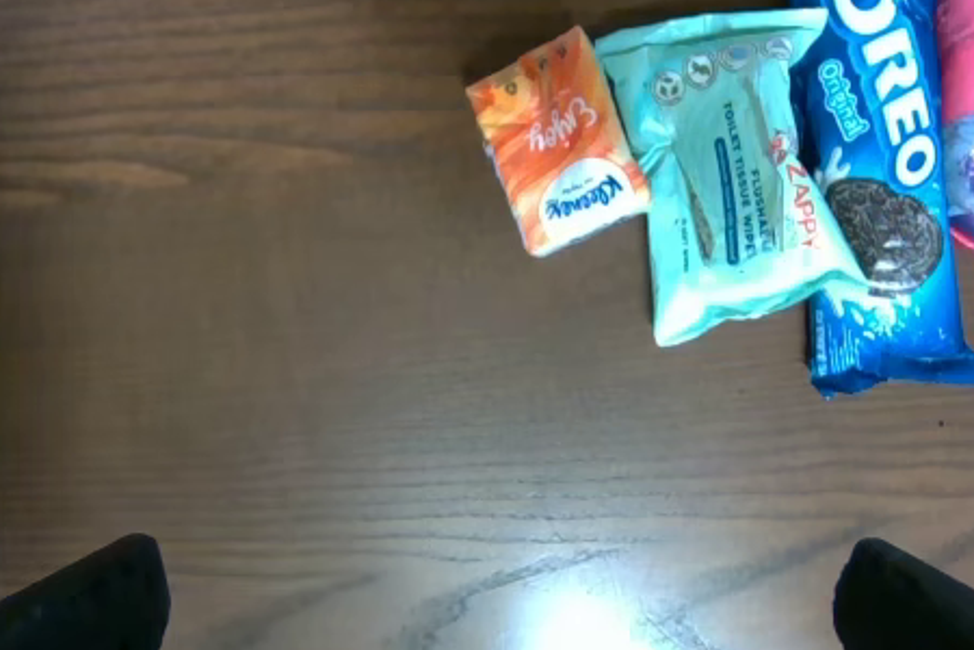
The end effector reaches the orange packet at (570, 174) with its fingertips after moving 28 millimetres to the right, 7 millimetres up and 199 millimetres forward.
The blue Oreo pack lies ahead of the gripper tips, along the gripper axis, by 169 millimetres.
In the left-right direction, the mint-green packet at (747, 248) is displaced from the claw by 93 millimetres to the right.
In camera coordinates, the mint-green packet at (747, 248) has a depth of 259 millimetres.
The arm's lateral step to align the jaws with the blue Oreo pack is 149 millimetres to the right.
